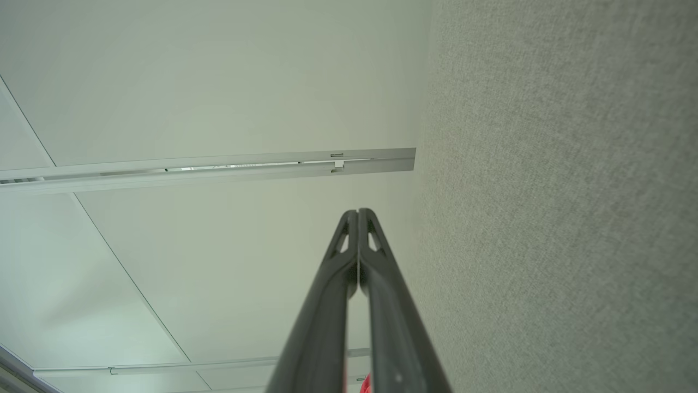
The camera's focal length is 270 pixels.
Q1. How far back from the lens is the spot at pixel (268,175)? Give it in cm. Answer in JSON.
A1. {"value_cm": 76.7}

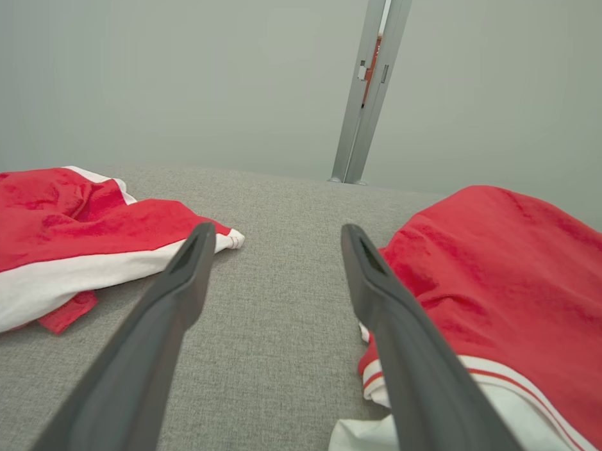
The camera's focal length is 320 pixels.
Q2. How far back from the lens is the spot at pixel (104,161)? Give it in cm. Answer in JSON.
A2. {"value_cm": 72.2}

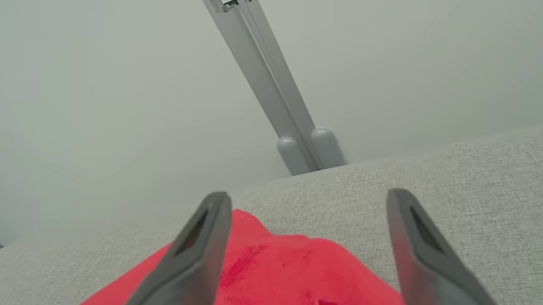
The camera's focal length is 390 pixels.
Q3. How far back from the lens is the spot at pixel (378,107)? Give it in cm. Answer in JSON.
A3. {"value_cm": 61.2}

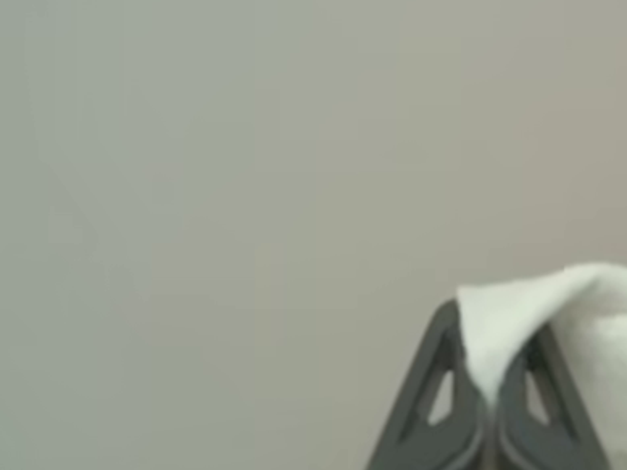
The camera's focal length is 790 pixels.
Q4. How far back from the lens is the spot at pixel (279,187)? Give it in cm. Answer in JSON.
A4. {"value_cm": 35.1}

